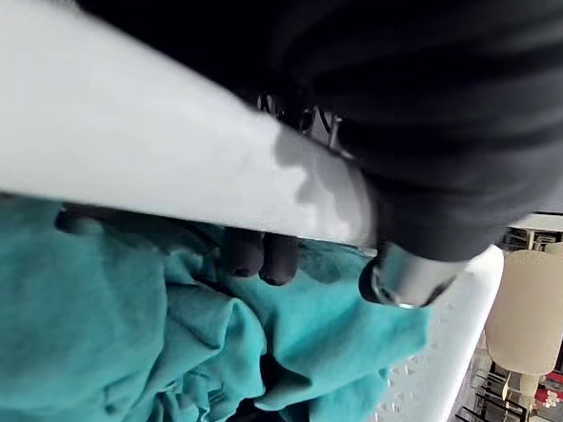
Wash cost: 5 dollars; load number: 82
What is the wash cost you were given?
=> 5 dollars
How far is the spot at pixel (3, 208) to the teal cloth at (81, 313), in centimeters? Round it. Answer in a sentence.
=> The Euclidean distance from the spot at pixel (3, 208) to the teal cloth at (81, 313) measures 4 cm.
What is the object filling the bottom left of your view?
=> It is a crumpled teal cloth.
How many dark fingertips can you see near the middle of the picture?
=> You can see two dark fingertips.
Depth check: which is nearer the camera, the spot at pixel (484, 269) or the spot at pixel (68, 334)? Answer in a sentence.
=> Between the spot at pixel (484, 269) and the spot at pixel (68, 334), the one more in the foreground is the spot at pixel (68, 334).
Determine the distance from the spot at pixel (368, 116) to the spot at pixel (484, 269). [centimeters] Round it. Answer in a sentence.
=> The direct distance between the spot at pixel (368, 116) and the spot at pixel (484, 269) works out to 17 cm.
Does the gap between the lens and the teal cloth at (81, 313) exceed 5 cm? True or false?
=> True.
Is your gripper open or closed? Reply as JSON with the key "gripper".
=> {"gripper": "closed"}
